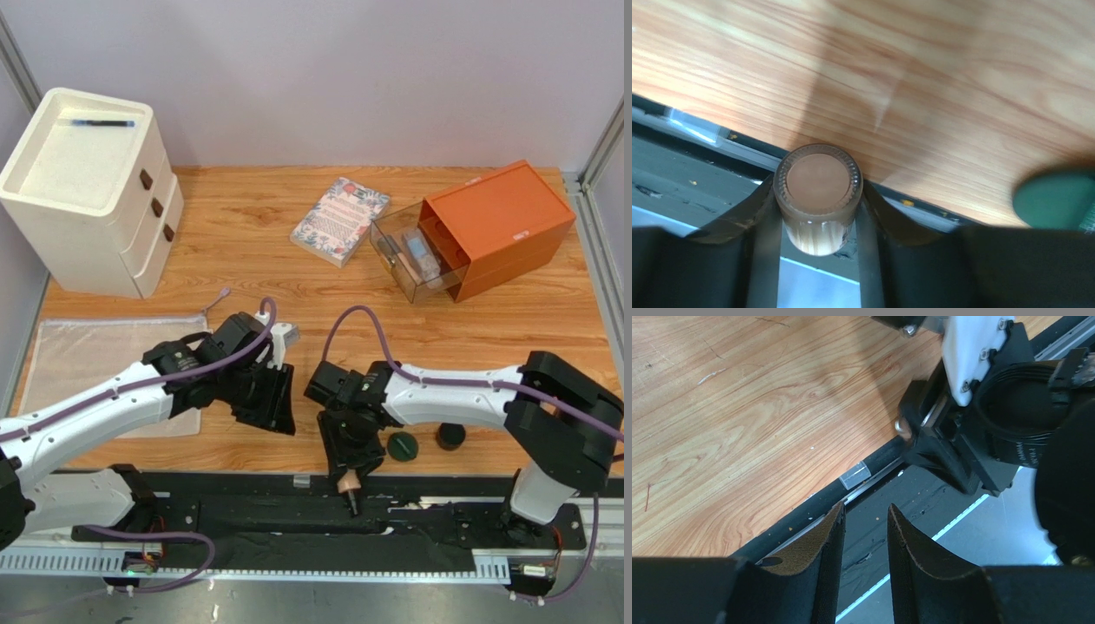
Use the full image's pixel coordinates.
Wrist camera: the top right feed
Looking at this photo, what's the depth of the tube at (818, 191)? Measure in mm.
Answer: About 114 mm.
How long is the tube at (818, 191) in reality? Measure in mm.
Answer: Around 53 mm, longest side.
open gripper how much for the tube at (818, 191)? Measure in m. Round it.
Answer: Something like 0.04 m.
